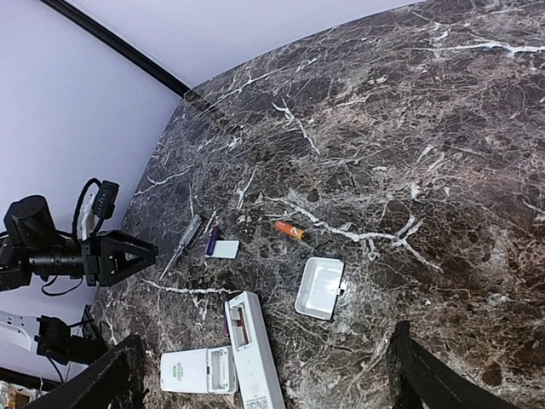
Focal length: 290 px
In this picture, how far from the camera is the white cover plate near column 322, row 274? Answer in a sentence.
The depth is 26.6 centimetres.
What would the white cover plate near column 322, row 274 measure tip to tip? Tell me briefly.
Best guess, 5.7 centimetres.
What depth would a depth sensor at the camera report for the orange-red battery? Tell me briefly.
31.8 centimetres, roughly.
